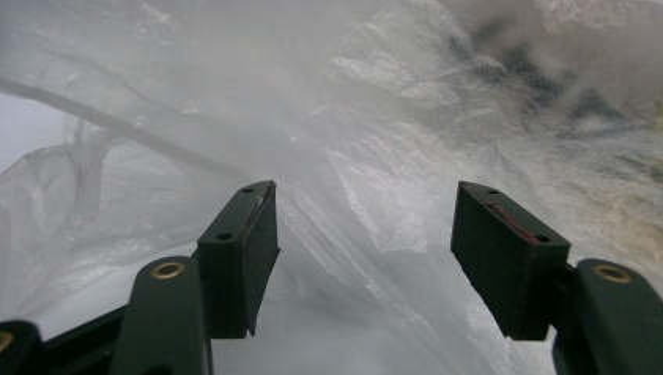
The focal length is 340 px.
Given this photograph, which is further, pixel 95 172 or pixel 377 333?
pixel 95 172

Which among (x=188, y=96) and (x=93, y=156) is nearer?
(x=93, y=156)

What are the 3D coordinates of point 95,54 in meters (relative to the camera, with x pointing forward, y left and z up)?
(0.216, 0.150, 0.085)

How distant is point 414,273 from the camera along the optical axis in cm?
13.1

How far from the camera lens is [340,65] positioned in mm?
211

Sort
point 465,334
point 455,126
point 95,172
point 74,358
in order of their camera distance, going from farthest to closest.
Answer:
point 455,126 > point 95,172 > point 465,334 > point 74,358

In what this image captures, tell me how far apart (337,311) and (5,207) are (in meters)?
0.14

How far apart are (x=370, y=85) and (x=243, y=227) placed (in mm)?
153

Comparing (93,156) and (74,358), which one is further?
(93,156)

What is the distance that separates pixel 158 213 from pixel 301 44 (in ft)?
0.45

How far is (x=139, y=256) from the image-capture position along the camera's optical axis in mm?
131

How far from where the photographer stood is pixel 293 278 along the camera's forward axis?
0.13 m

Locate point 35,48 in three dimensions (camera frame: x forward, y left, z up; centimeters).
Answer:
(21.5, 18.6, 8.8)

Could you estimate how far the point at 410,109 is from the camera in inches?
7.70

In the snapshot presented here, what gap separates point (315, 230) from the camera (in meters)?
0.14

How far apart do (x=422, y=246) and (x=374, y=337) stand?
0.04 metres

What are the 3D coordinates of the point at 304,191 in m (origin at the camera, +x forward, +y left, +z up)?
(0.154, 0.012, -0.002)

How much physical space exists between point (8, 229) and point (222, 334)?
117 millimetres

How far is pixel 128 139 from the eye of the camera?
168 mm

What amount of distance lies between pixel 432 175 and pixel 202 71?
0.15m

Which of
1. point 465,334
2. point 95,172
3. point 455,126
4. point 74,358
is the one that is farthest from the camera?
point 455,126

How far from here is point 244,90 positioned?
0.20 m

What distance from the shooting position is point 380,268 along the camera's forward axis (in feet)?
0.43
